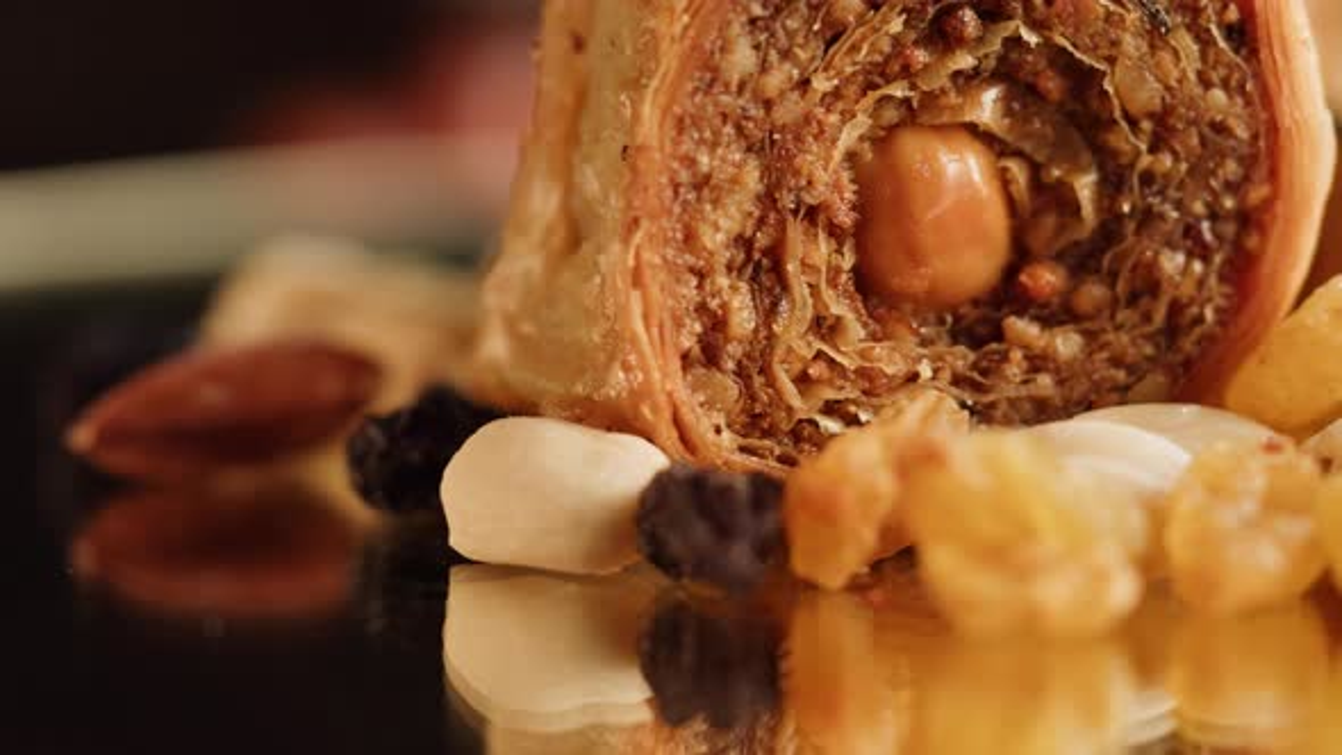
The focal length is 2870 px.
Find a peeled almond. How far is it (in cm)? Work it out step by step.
Pixel: (549, 494)
Endpoints: (442, 496), (669, 462)
Apparent span = √((669 - 442)² + (496 - 462)²) = 230 px
Physical span ≈ 1.4 cm
Distance from the camera = focal length × physical span / apparent span = 2870 × 1.4 / 230 = 17.5 cm
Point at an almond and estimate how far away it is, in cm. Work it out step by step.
Pixel: (224, 410)
Endpoints: (67, 442), (378, 376)
Apparent span = √((378 - 67)² + (442 - 376)²) = 318 px
Physical span ≈ 2.3 cm
Distance from the camera = focal length × physical span / apparent span = 2870 × 2.3 / 318 = 20.8 cm
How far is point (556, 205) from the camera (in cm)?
18.3
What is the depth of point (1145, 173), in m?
0.182
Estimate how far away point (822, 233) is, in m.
0.177
